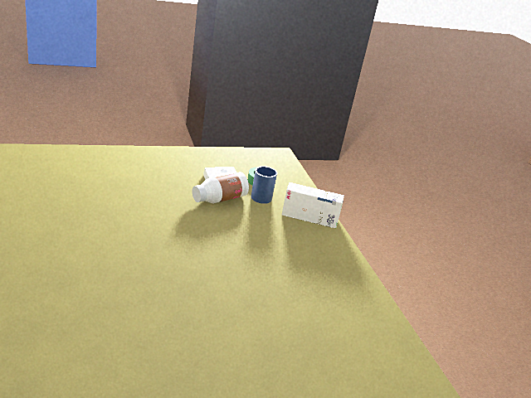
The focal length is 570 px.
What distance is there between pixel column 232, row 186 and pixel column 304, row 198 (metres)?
0.131

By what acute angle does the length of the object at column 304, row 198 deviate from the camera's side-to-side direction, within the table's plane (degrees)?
12

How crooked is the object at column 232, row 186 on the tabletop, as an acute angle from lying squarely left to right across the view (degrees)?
37

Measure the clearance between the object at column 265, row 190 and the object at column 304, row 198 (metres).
0.028

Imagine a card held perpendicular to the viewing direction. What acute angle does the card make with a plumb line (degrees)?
30

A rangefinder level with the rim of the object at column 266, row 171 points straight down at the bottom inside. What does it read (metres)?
0.055

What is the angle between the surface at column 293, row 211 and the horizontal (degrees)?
90

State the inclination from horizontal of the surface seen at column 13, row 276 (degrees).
0

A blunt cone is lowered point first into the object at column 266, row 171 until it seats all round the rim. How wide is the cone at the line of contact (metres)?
0.037

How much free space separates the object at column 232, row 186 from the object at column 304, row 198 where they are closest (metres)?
0.071

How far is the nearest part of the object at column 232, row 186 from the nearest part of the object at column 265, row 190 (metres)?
0.012

